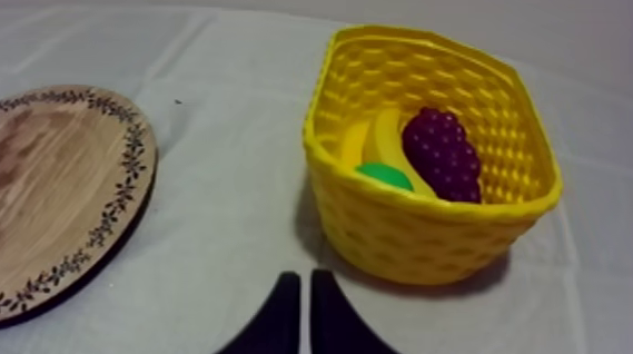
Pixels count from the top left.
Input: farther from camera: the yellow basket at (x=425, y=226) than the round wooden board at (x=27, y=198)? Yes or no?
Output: No
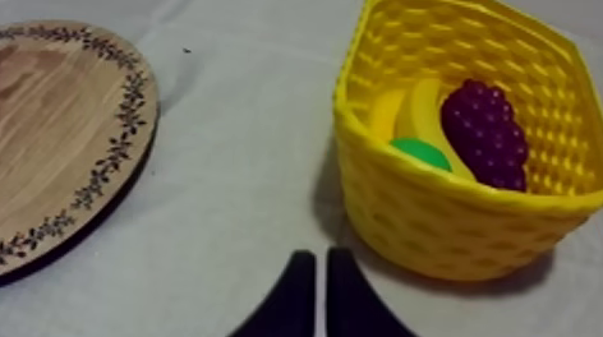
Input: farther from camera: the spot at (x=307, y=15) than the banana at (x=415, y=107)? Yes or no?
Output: Yes
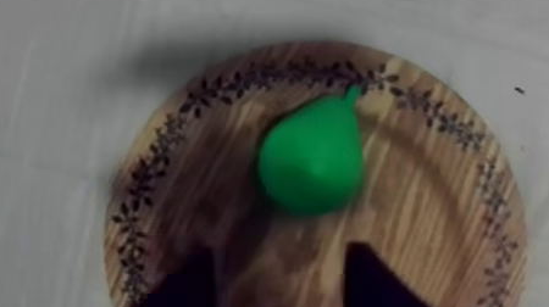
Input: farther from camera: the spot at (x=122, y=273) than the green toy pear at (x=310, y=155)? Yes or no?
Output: Yes
